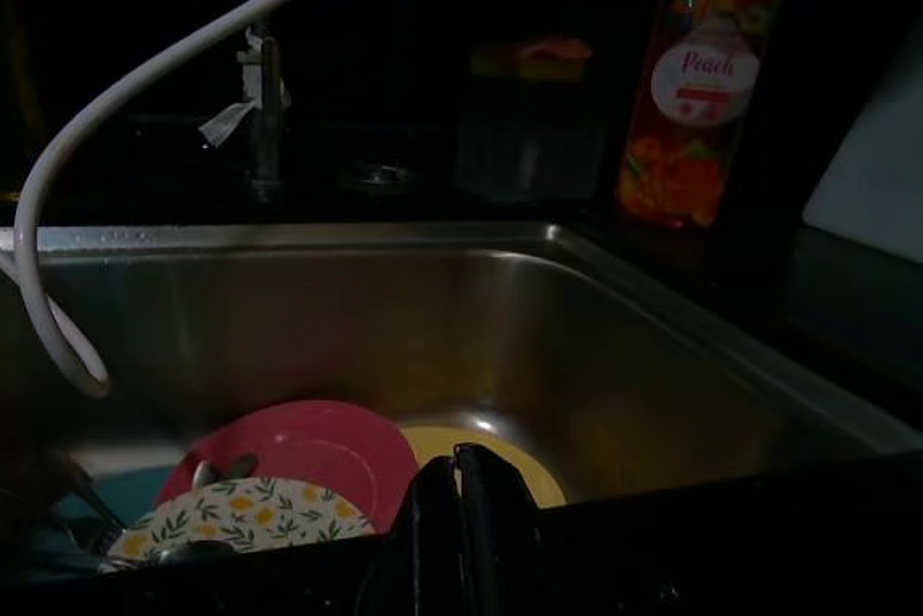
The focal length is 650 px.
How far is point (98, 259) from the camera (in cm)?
50.3
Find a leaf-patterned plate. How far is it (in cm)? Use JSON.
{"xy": [253, 513], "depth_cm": 49.8}
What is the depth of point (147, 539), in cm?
46.9
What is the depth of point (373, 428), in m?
0.563
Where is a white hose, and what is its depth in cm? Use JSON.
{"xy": [217, 31], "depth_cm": 40.9}
